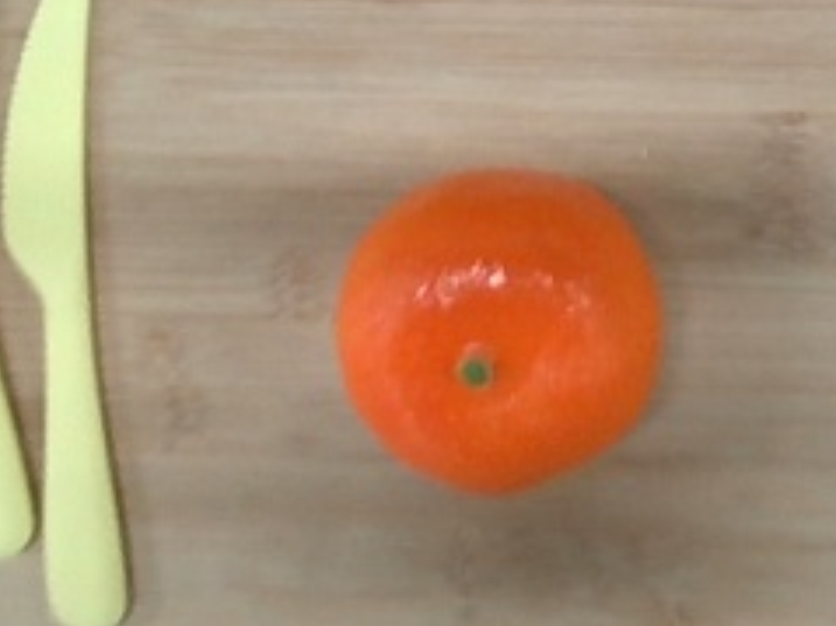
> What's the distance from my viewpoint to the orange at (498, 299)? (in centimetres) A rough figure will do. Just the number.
29
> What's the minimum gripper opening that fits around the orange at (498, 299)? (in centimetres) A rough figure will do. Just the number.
7
